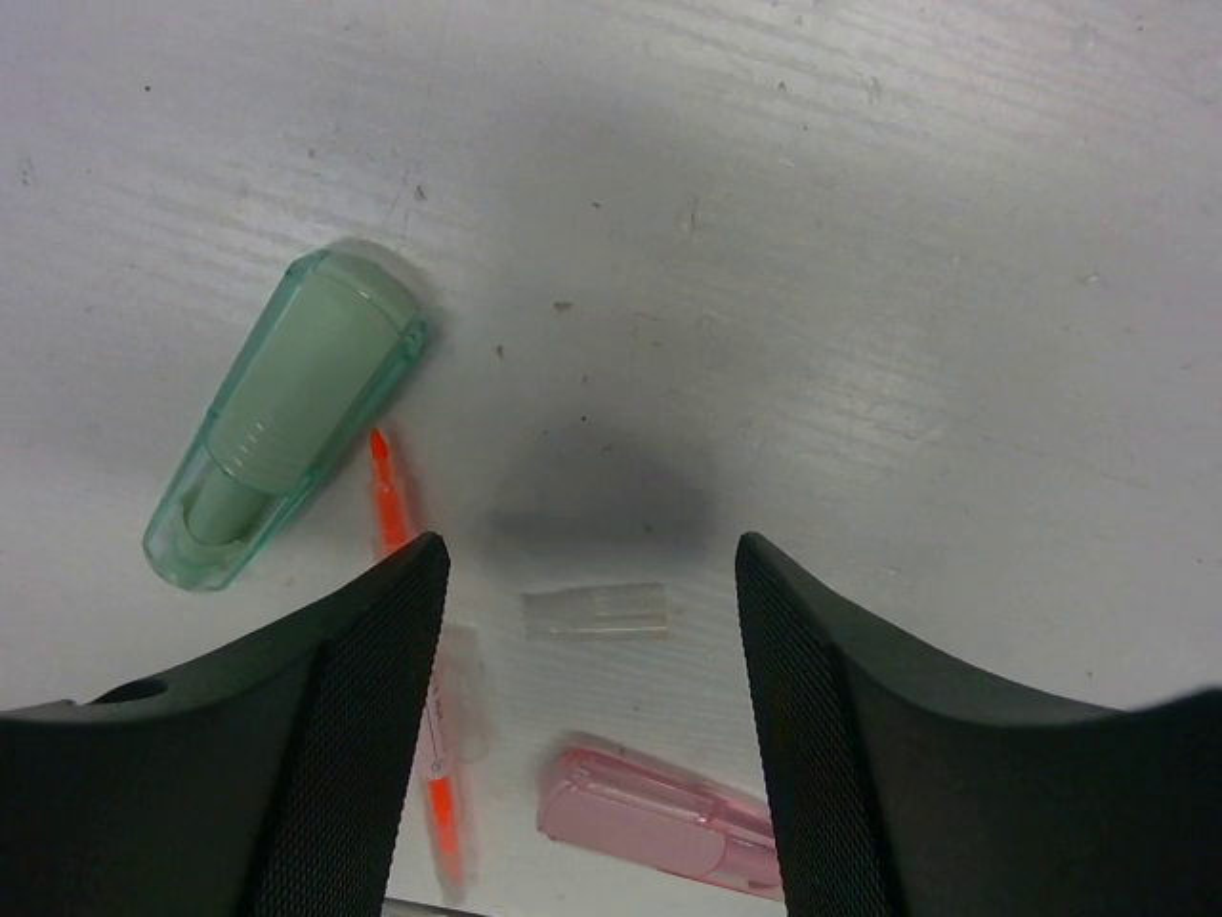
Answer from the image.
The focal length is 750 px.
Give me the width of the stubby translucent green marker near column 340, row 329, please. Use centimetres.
About 2.5 centimetres.

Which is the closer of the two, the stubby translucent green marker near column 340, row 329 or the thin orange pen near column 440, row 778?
The nearer one is the stubby translucent green marker.

